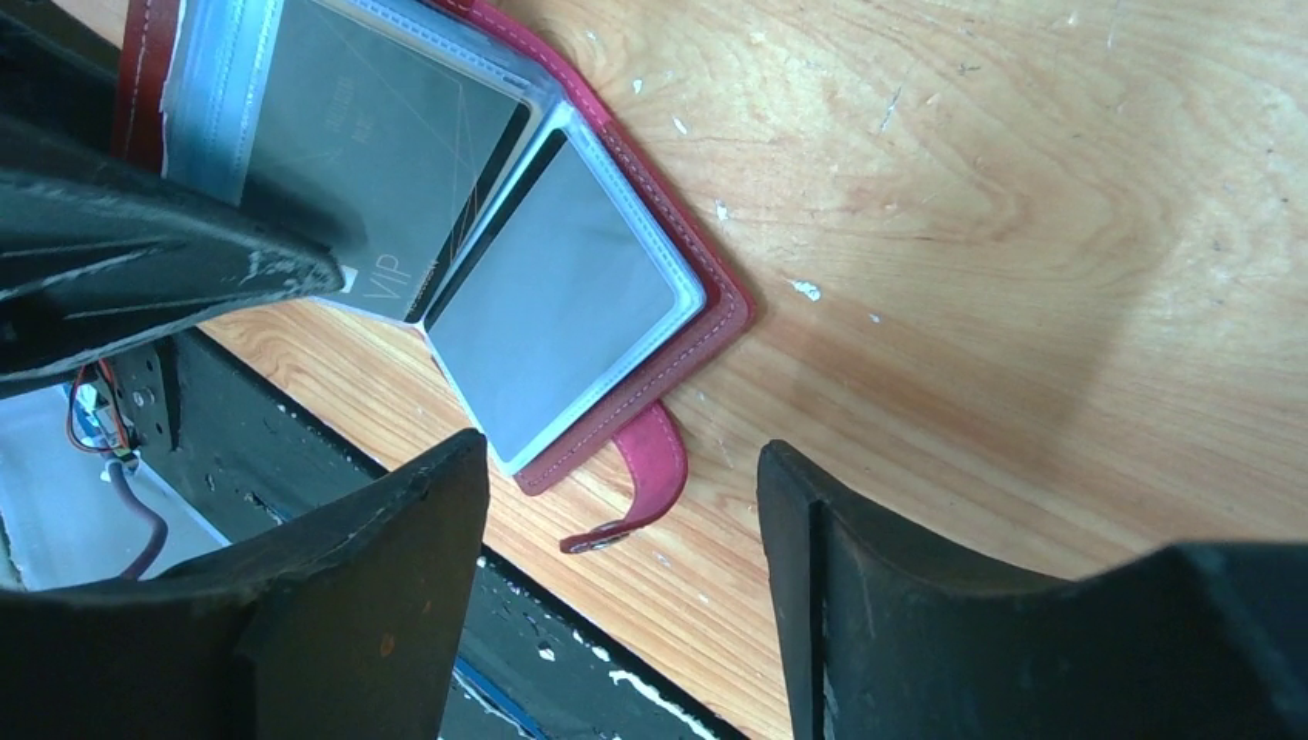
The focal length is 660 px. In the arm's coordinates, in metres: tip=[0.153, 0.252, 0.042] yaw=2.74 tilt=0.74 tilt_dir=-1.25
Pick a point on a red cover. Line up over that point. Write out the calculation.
Red cover: pixel (623, 420)
Going straight down, the gripper lands at: (685, 402)
Offset right in the image ≈ -0.014 m
Offset up in the image ≈ -0.005 m
Image right, in the arm's axes = (cos(yaw), sin(yaw)) = (cos(2.74), sin(2.74)) = (-0.920, 0.391)
Image up, in the arm's axes = (-sin(yaw), cos(yaw)) = (-0.391, -0.920)
Move = offset right · image right + offset up · image up = -0.014 · (-0.920, 0.391) + (-0.005) · (-0.391, -0.920) = (0.015, -0.001) m
Goal = tip + move = (0.153, 0.252) + (0.015, -0.001) = (0.168, 0.251) m
Length of the move = √(0.015² + (-0.001)²) = 0.015 m
Lined up already (within 0.02 m)? 0.015 < 0.02, so yes
